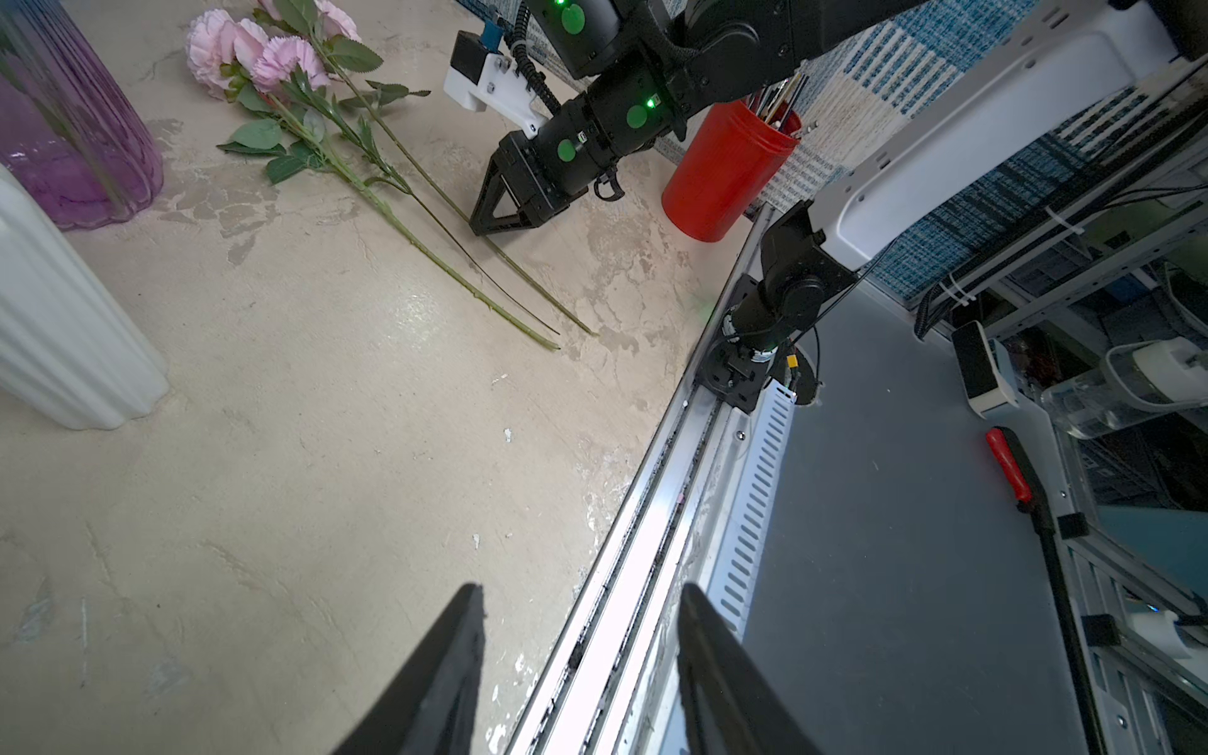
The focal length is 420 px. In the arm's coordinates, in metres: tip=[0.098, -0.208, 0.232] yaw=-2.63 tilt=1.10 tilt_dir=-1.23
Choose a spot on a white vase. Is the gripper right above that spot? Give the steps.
White vase: at (82, 365)
Spot straight below the gripper: (473, 650)
Gap right in the image ≈ -0.227 m
Gap up in the image ≈ 0.113 m
Image right, in the arm's axes = (cos(yaw), sin(yaw)) = (cos(-2.63), sin(-2.63)) = (-0.872, -0.490)
Image up, in the arm's axes = (-sin(yaw), cos(yaw)) = (0.490, -0.872)
Move = gap right × image right + gap up × image up = -0.227 × (-0.872, -0.490) + 0.113 × (0.490, -0.872) = (0.253, 0.013) m
Target = tip + move = (0.098, -0.208) + (0.253, 0.013) = (0.351, -0.195) m
Length of the move = √(0.253² + 0.013²) = 0.253 m
Lined up (within 0.02 m)? 0.253 ≥ 0.02, so no
